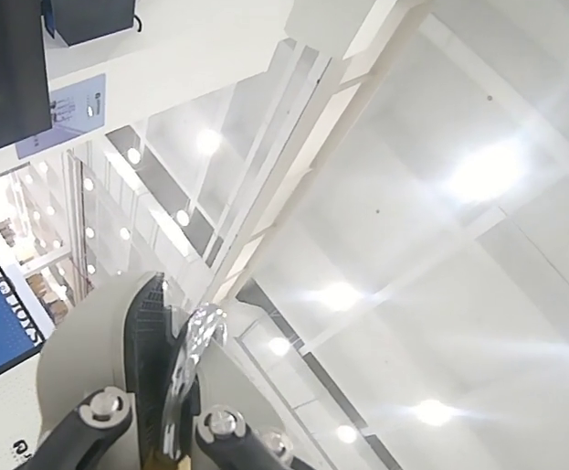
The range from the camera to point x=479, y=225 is 7.1 metres.
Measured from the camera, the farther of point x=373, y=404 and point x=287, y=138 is point x=373, y=404.
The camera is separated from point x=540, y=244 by 6.8 metres.
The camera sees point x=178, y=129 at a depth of 8.3 metres.
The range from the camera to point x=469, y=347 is 7.6 metres.
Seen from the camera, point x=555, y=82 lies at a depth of 6.1 metres.
